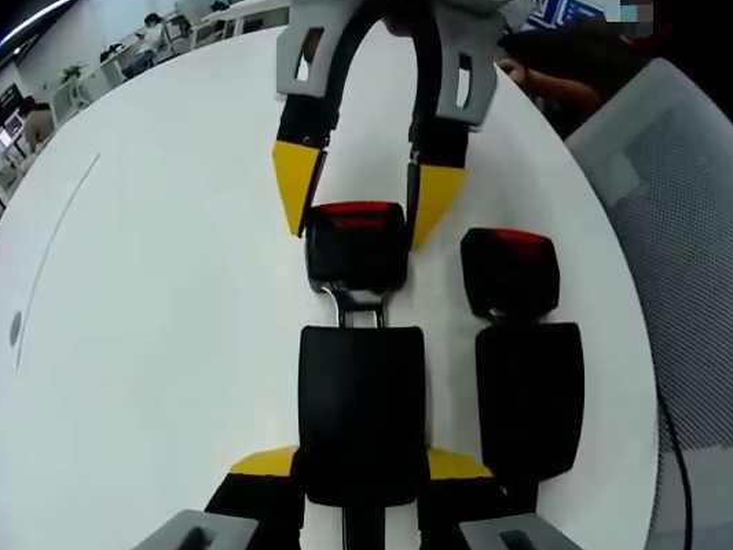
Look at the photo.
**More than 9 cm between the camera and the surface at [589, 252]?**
yep

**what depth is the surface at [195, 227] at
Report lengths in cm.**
The depth is 17.6 cm.

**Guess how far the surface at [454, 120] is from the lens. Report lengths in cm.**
Its depth is about 12.0 cm.

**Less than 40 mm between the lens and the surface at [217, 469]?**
nope

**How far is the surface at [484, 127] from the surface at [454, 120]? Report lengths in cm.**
Roughly 15.0 cm in a straight line.

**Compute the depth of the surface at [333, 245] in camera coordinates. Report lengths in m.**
Around 0.144 m.

